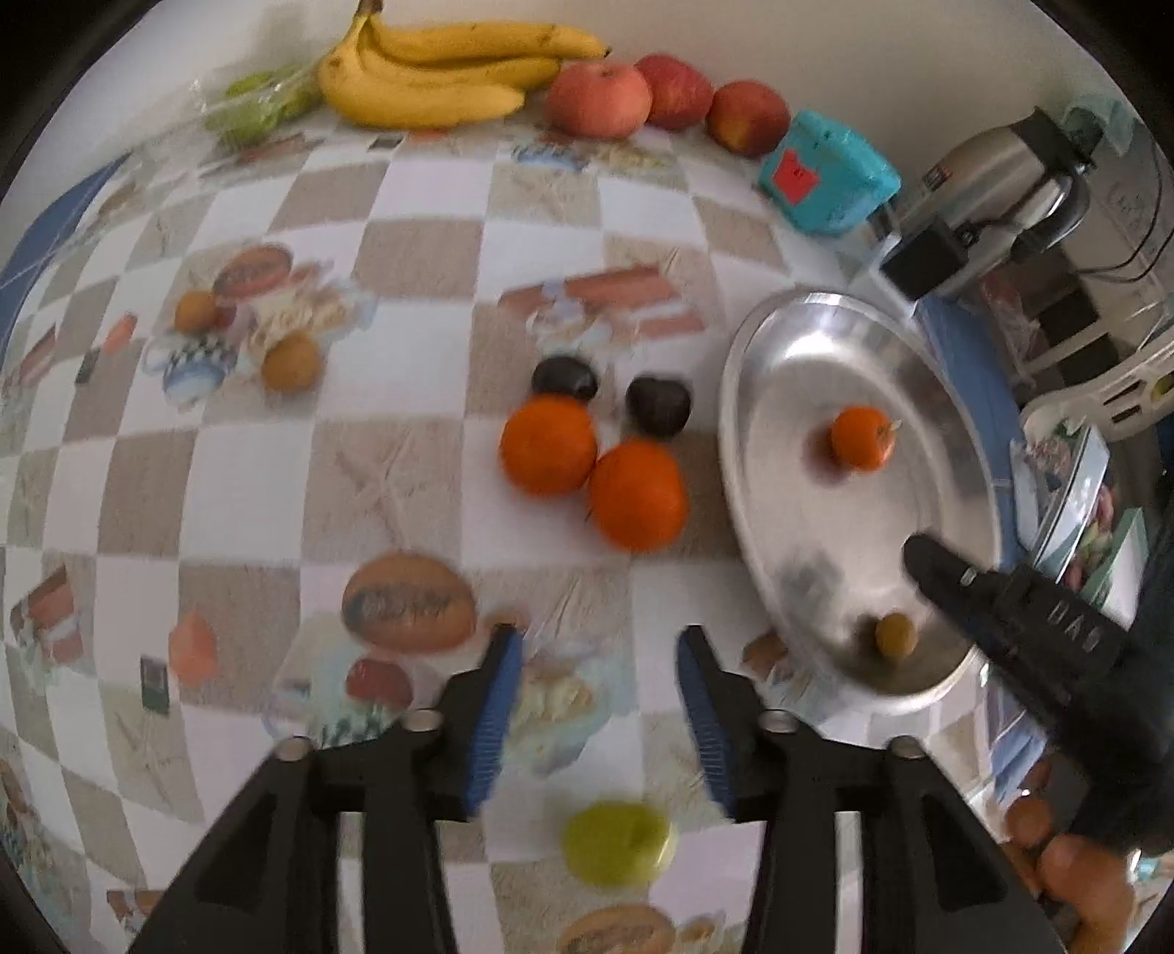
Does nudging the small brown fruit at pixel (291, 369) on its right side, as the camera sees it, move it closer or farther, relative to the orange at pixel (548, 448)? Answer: farther
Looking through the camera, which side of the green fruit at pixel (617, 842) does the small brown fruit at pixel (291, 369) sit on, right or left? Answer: left
